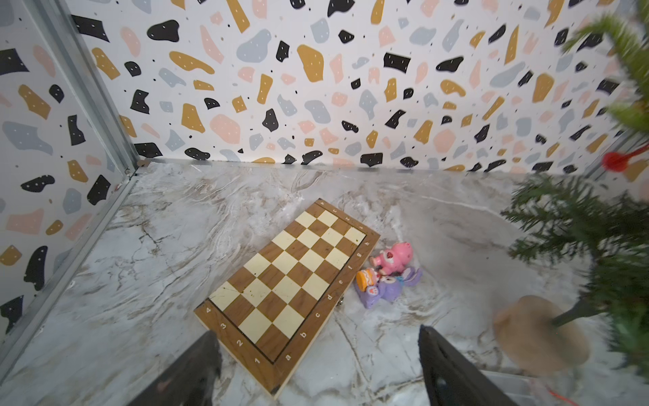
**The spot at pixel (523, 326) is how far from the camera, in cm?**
Depth: 26.7 centimetres.

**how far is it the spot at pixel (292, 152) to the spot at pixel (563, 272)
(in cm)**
Looks like 55.4 centimetres.

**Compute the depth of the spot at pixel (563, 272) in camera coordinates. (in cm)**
About 39.3 centimetres from the camera.

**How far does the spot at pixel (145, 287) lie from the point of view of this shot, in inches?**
Looks like 11.4 inches.

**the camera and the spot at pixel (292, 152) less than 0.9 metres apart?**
yes

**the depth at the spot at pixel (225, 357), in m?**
The spot at pixel (225, 357) sits about 0.248 metres away.

